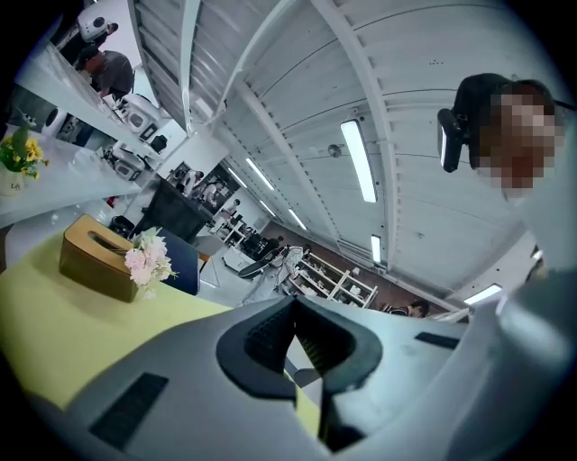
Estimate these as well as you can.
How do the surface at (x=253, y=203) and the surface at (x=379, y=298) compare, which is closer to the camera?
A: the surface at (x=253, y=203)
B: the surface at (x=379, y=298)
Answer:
B
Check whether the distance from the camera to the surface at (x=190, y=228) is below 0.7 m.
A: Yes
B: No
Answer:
B
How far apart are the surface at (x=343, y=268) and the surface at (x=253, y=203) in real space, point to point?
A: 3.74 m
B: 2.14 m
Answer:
A
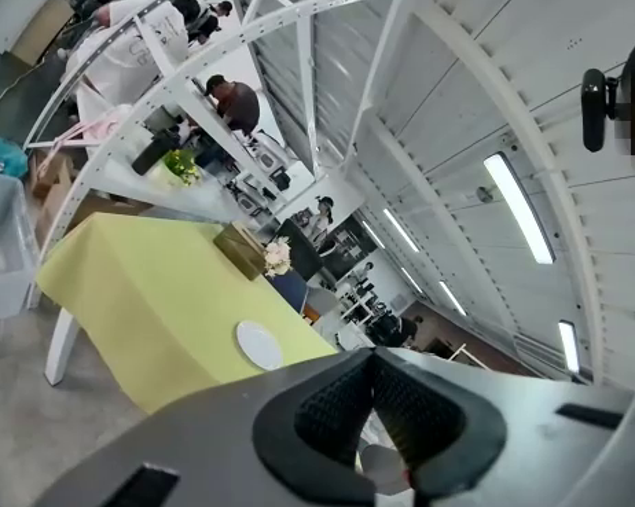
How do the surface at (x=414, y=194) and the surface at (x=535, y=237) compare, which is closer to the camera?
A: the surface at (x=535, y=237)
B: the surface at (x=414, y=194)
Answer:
A
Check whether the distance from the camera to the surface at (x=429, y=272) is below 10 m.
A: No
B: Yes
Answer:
B
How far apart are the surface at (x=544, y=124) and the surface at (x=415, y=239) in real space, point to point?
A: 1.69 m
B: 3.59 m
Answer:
B
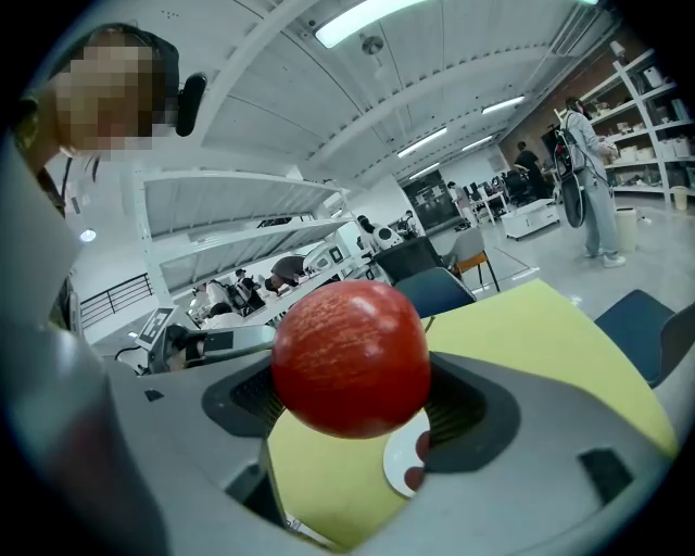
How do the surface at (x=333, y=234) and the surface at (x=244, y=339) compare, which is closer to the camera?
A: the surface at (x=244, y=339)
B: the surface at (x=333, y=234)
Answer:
A
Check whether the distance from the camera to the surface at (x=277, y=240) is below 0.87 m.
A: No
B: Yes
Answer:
A
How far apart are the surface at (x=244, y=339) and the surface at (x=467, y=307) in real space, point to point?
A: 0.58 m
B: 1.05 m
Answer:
A
